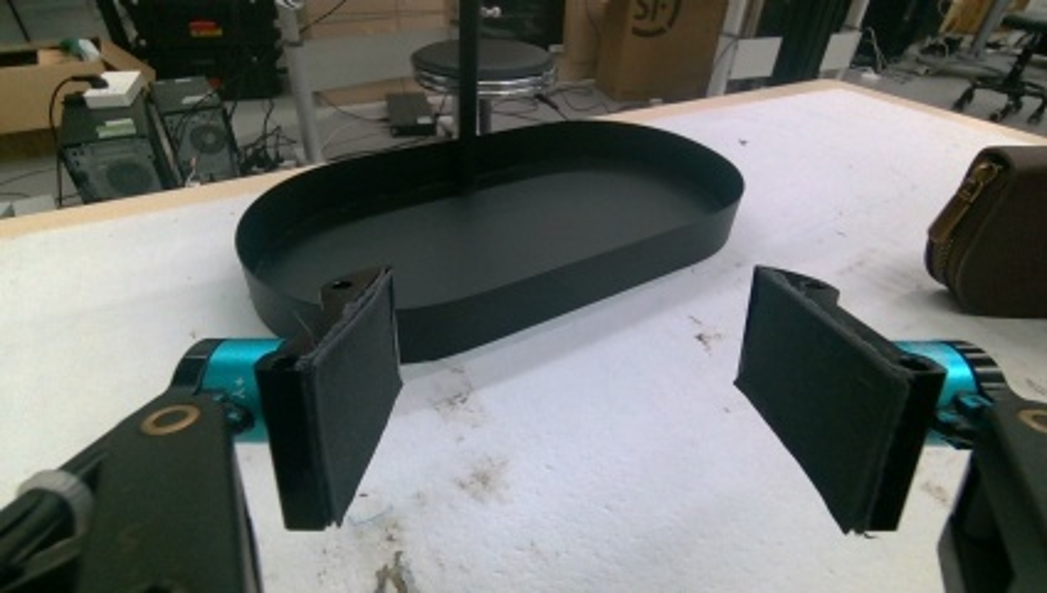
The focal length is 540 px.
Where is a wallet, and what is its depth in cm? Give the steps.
Location: (996, 243)
Opposite edges: (985, 149), (985, 315)
Apparent size = 315 - 149 = 166 px
True size ≈ 8.5 cm
Depth = focal length * true size / apparent size = 540 * 8.5 / 166 = 27.7 cm
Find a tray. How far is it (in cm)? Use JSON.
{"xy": [495, 233], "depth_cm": 32.0}
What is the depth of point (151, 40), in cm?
211.1
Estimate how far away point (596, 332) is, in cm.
25.5
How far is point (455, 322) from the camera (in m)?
0.227
